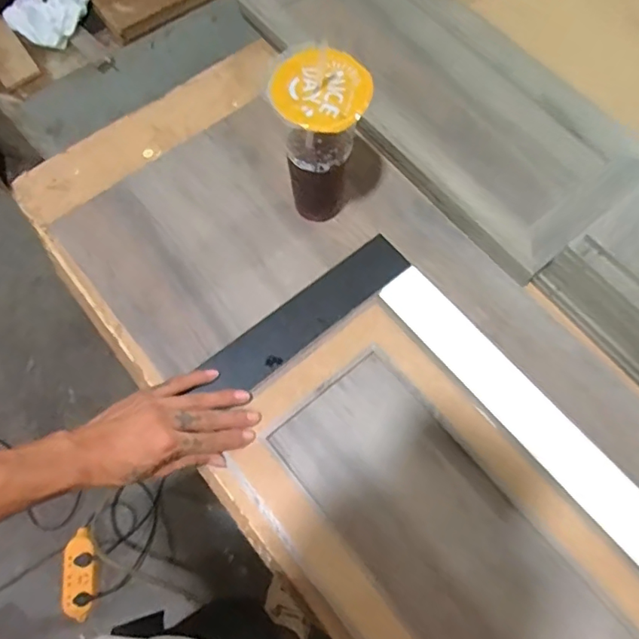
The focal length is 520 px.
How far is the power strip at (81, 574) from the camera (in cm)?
122.0
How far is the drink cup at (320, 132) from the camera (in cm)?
54.4
